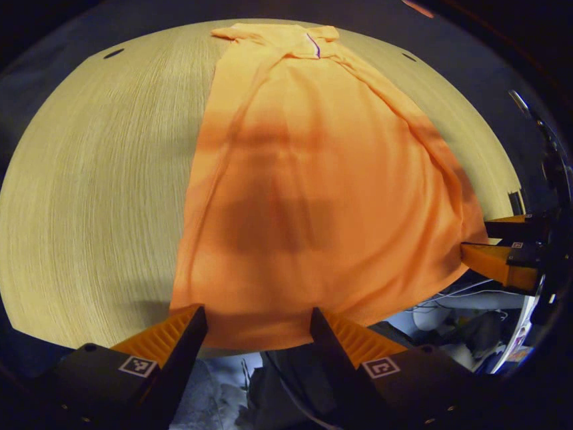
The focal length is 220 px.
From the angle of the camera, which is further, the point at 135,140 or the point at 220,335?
the point at 135,140

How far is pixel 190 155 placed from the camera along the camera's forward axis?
16.3 centimetres

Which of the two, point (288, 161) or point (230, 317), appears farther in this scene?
point (288, 161)

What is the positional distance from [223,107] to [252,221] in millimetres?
134

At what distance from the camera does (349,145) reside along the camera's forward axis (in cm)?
18.8

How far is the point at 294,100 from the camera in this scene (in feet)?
0.641

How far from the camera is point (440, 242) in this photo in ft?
0.579

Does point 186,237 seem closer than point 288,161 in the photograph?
Yes

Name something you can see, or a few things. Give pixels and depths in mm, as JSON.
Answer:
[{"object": "table", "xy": [99, 183], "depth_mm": 141}, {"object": "shirt", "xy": [312, 183], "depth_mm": 169}]

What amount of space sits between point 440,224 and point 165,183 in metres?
0.264

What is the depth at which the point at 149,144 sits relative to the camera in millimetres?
160

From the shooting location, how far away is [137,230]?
0.452 feet

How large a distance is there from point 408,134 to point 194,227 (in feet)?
0.855

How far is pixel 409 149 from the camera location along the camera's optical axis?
20.5cm

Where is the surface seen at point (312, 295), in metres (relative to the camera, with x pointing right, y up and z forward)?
(0.020, -0.066, 0.146)

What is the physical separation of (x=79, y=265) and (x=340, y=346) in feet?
0.712

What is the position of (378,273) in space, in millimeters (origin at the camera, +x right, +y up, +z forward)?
(77, -52, 159)

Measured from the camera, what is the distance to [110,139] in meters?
0.155
